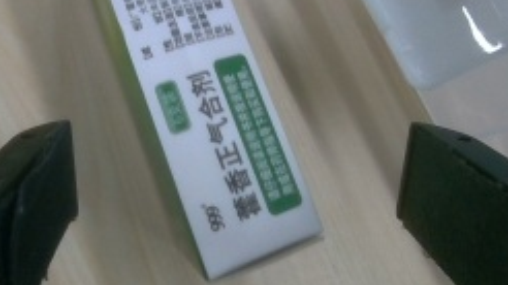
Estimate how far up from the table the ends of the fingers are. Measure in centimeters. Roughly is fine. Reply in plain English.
The tips are 8 cm up.
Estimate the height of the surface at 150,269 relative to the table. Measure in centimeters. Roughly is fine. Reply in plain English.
It's 0 cm up.
